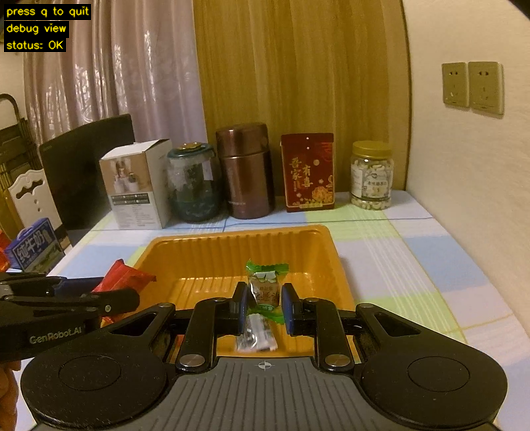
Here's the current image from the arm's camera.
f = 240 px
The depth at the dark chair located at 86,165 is 65.1 cm.
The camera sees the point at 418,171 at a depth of 51.4 cm.
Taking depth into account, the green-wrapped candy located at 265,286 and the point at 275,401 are 10.1 cm apart.
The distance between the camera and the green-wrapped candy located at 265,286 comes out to 14.3 cm.
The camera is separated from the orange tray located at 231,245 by 35.6 cm.
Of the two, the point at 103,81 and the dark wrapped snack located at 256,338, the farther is the point at 103,81.
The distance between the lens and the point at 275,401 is 4.3 cm.
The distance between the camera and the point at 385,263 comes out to 35.4 cm.
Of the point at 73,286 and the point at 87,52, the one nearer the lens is the point at 73,286.
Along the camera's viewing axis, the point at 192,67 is 112.3 cm out.
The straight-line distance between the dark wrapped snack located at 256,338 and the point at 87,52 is 186.3 cm.
